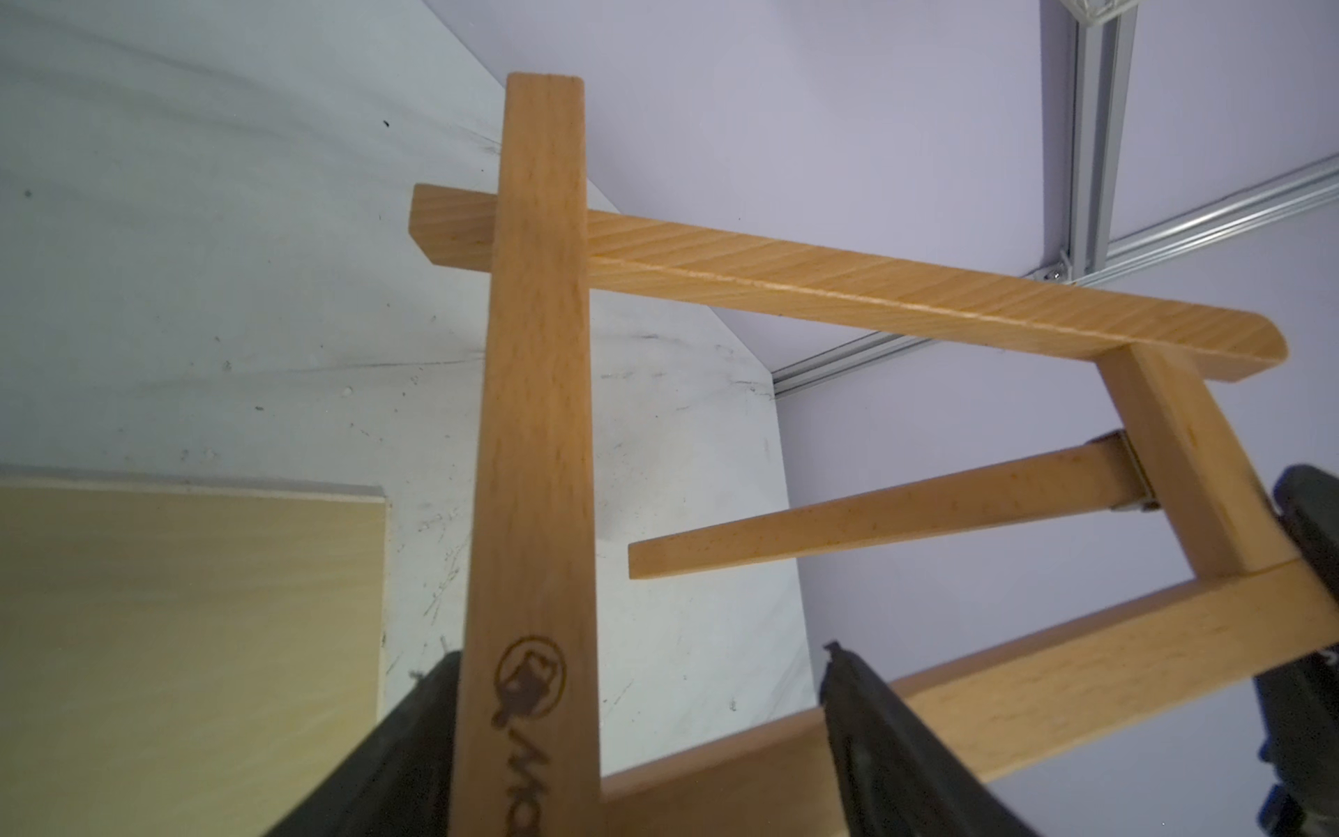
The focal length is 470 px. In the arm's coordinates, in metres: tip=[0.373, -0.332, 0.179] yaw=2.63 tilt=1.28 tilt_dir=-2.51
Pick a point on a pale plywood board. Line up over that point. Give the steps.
Pale plywood board: pixel (192, 612)
Spot straight below the gripper: (315, 710)
Error right in the picture ~ -0.045 m
Error up in the picture ~ 0.024 m
Picture right, in the arm's axes = (cos(yaw), sin(yaw)) = (cos(2.63), sin(2.63)) = (-0.872, 0.490)
Picture up, in the arm's axes = (-sin(yaw), cos(yaw)) = (-0.490, -0.872)
Move = error right * picture right + error up * picture up = -0.045 * (-0.872, 0.490) + 0.024 * (-0.490, -0.872) = (0.027, -0.043) m
Target = tip + move = (0.373, -0.332) + (0.027, -0.043) = (0.400, -0.375) m
Length of the move = sqrt(0.027**2 + (-0.043)**2) = 0.051 m
Lined up to begin with (within 0.02 m)? 0.051 >= 0.02, so no
